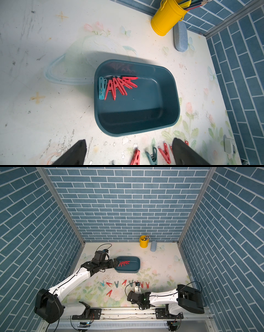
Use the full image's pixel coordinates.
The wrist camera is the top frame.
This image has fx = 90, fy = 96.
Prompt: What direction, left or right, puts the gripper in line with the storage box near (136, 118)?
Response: right

